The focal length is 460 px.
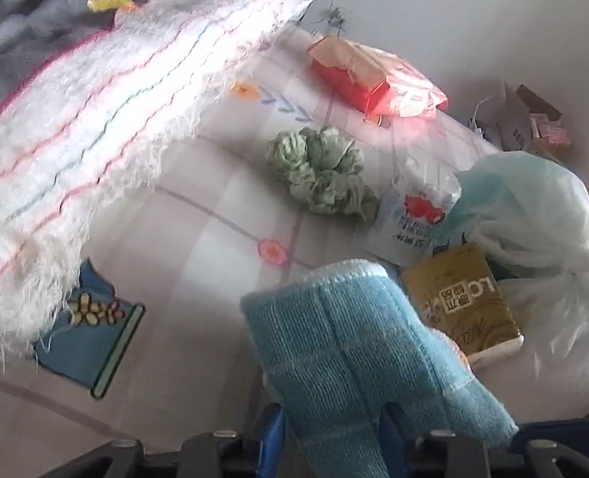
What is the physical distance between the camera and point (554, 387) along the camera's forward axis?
0.233 metres

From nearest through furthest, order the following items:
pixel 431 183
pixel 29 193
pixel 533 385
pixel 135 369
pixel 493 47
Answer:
pixel 29 193, pixel 135 369, pixel 533 385, pixel 431 183, pixel 493 47

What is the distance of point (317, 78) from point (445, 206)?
307 millimetres

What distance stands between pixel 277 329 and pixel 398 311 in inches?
1.65

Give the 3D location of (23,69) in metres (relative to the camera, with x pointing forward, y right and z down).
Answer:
(0.177, -0.125, -0.083)

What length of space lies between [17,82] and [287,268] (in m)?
0.179

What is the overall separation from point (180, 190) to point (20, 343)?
0.159 m

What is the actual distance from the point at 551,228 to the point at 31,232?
0.301 m

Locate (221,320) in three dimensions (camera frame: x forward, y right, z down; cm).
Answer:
(21.7, -3.6, 3.8)

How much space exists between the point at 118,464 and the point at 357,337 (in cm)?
9.2

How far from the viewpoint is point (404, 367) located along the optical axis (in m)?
0.145

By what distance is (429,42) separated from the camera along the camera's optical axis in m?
1.893

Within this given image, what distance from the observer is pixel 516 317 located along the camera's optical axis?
0.839ft

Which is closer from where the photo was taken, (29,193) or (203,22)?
(29,193)

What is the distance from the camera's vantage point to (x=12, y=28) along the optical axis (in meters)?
0.218

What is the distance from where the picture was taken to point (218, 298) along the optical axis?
0.745ft

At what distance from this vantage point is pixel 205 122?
13.38 inches

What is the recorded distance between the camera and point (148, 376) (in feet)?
0.583

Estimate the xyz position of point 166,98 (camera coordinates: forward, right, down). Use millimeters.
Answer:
(241, -71, -79)

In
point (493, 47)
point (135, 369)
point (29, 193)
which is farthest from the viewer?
point (493, 47)

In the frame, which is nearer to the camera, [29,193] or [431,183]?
[29,193]

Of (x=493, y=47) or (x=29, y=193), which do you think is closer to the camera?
(x=29, y=193)

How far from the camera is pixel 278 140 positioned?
324mm
